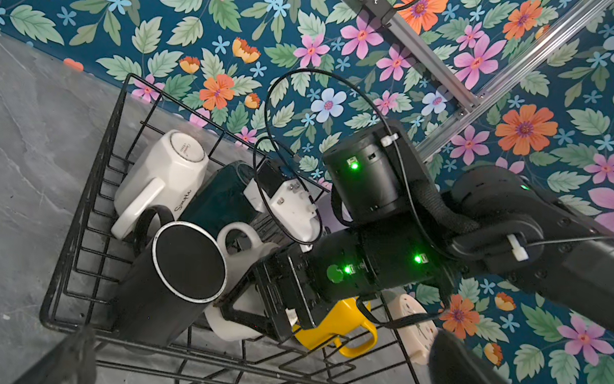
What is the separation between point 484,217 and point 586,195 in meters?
0.683

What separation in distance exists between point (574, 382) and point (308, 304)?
68.7 cm

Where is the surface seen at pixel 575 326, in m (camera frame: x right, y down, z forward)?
(0.502, 0.232, 0.751)

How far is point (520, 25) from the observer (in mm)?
822

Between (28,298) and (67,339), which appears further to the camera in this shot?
(28,298)

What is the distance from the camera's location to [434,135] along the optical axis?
100.1 centimetres

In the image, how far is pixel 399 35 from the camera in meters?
0.701

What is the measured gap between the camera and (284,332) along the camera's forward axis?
31.1 centimetres

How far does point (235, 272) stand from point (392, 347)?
46.0cm

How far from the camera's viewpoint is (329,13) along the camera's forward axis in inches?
25.64

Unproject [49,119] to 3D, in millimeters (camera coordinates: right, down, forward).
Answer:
(-359, -94, 426)

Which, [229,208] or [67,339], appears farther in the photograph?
[229,208]

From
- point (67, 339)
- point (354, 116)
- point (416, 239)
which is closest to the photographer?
point (67, 339)

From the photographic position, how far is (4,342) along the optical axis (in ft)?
0.897

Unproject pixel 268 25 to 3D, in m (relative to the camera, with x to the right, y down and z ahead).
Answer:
(-0.078, -0.301, 0.628)

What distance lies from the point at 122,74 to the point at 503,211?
0.625 m

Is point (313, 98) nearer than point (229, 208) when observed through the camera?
No

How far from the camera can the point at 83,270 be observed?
1.162 ft

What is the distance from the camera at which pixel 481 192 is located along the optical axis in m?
0.263

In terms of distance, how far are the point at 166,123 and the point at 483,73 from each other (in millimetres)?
777

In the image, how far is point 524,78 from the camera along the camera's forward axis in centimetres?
90.6

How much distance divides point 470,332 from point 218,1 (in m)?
0.851

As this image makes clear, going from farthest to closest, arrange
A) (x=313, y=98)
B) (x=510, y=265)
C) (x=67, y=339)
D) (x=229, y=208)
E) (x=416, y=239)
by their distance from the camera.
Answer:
(x=313, y=98)
(x=229, y=208)
(x=416, y=239)
(x=510, y=265)
(x=67, y=339)
